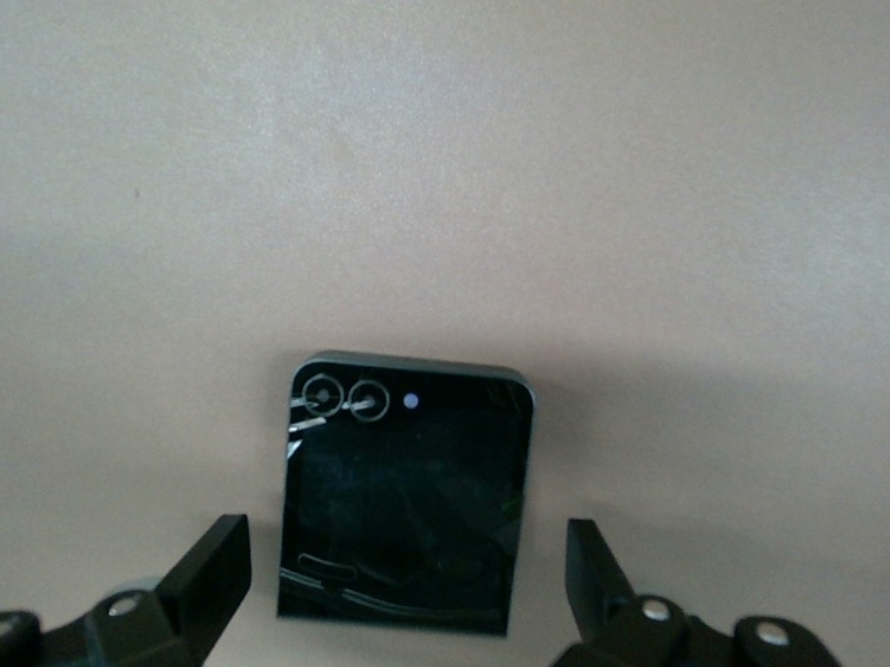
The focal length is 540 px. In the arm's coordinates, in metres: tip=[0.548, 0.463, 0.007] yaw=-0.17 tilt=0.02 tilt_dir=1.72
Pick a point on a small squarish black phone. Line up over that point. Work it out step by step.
Small squarish black phone: pixel (409, 448)
Spot straight below the gripper: (413, 531)
Error right in the image ≈ -0.001 m
Error up in the image ≈ 0.028 m
Image right, in the arm's axes = (cos(yaw), sin(yaw)) = (cos(-0.17), sin(-0.17)) = (0.986, -0.169)
Image up, in the arm's axes = (-sin(yaw), cos(yaw)) = (0.169, 0.986)
Move = error right · image right + error up · image up = -0.001 · (0.986, -0.169) + 0.028 · (0.169, 0.986) = (0.004, 0.028) m
New position = tip + move = (0.548, 0.463) + (0.004, 0.028) = (0.552, 0.491) m
Distance to move = √(0.004² + 0.028²) = 0.028 m
Lined up already (within 0.02 m)? 0.028 ≥ 0.02, so no
